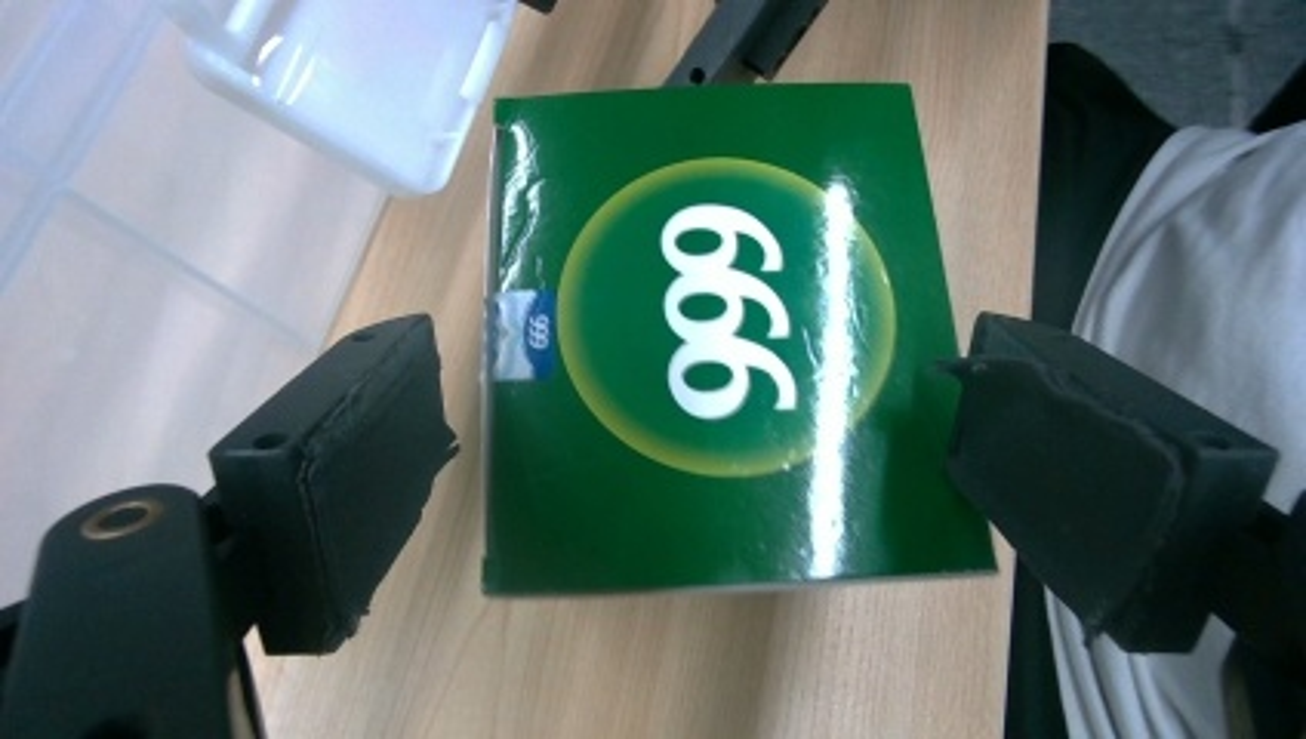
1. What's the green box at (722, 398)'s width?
7.5 centimeters wide.
